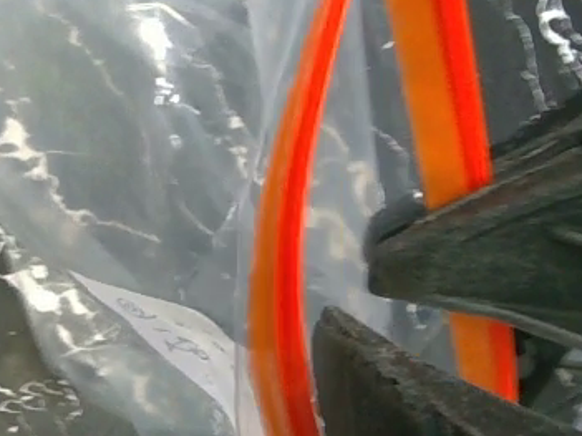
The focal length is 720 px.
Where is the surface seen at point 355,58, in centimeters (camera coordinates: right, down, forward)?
(3.6, -9.5, 44.4)

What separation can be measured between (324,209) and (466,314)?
26.6 cm

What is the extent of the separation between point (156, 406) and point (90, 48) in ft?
0.594

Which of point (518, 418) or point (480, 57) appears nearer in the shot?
point (518, 418)

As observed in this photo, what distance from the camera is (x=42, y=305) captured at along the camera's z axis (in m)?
0.322

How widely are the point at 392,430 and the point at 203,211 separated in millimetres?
280

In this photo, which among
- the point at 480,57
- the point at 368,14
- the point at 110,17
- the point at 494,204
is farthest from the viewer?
the point at 480,57

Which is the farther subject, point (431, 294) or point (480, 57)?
point (480, 57)

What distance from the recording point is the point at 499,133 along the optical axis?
517 millimetres

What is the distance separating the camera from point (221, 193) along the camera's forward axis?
0.380 m

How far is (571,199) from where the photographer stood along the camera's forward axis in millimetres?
144

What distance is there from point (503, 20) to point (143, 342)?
33.9 centimetres

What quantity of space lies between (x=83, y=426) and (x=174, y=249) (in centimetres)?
9.8

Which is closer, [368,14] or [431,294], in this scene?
[431,294]

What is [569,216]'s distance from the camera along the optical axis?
0.146 metres

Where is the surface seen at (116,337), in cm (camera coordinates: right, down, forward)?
(-8.6, 5.9, 34.4)

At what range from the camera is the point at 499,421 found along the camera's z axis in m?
0.091

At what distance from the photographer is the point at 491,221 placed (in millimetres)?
147

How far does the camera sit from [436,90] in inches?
5.47

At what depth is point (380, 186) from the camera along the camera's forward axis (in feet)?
1.478

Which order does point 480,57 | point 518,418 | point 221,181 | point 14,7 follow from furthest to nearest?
point 480,57 → point 221,181 → point 14,7 → point 518,418

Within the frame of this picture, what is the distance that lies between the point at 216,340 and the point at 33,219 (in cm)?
11.4

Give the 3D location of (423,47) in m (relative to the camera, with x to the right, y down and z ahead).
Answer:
(0.023, -0.030, 0.134)
